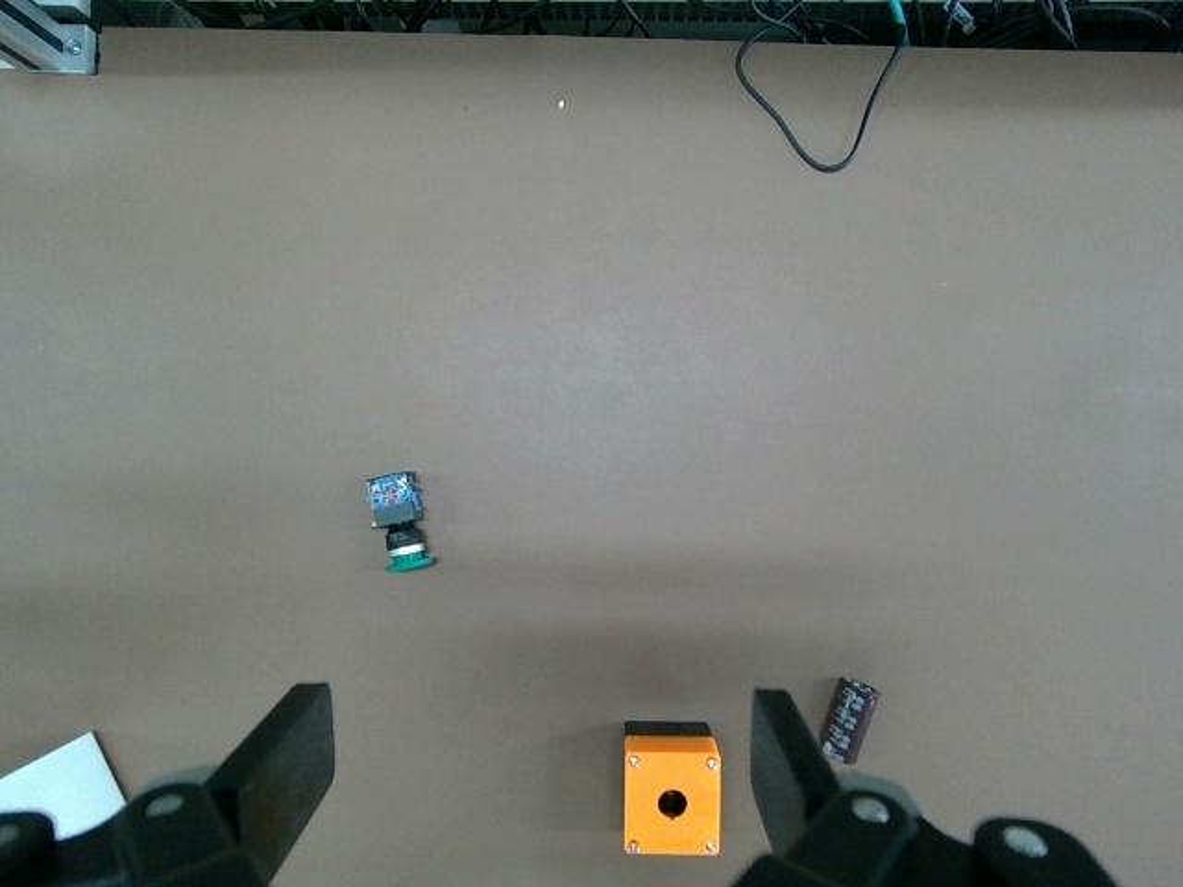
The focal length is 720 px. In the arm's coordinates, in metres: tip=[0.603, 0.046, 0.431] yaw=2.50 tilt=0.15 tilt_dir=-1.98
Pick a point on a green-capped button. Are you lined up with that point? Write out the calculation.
Green-capped button: pixel (398, 525)
Spot straight below the gripper: (597, 531)
Error right in the picture ~ -0.160 m
Error up in the picture ~ 0.008 m
Picture right, in the arm's axes = (cos(yaw), sin(yaw)) = (cos(2.50), sin(2.50)) = (-0.801, 0.598)
Picture up, in the arm's axes = (-sin(yaw), cos(yaw)) = (-0.598, -0.801)
Move = error right * picture right + error up * picture up = -0.160 * (-0.801, 0.598) + 0.008 * (-0.598, -0.801) = (0.123, -0.102) m
Target = tip + move = (0.603, 0.046) + (0.123, -0.102) = (0.726, -0.056) m
Length of the move = sqrt(0.123**2 + (-0.102)**2) = 0.160 m
Lined up (within 0.02 m)? 0.160 >= 0.02, so no
